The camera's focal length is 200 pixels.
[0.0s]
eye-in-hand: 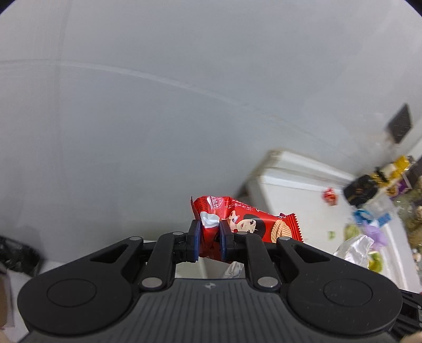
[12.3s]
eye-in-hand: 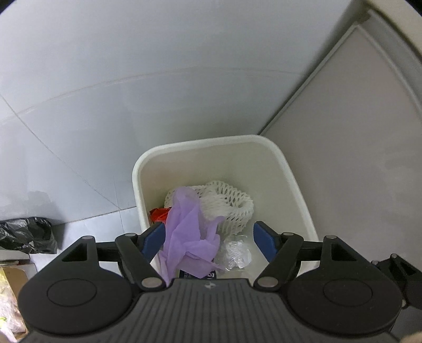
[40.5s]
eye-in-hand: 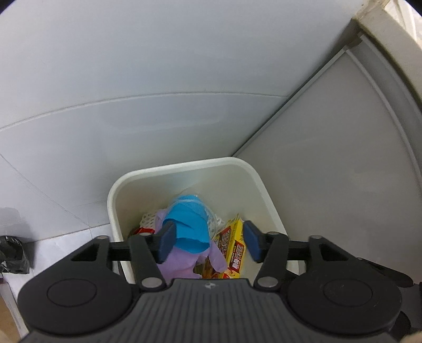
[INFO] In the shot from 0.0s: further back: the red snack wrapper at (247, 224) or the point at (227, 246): the red snack wrapper at (247, 224)
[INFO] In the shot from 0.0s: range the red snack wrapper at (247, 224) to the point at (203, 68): 14.9 cm
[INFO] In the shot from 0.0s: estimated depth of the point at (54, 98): 13.9 cm
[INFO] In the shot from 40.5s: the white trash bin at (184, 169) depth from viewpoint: 26.2 cm
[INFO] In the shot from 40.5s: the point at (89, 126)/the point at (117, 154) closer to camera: the point at (89, 126)
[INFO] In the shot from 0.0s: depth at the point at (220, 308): 4.8 cm
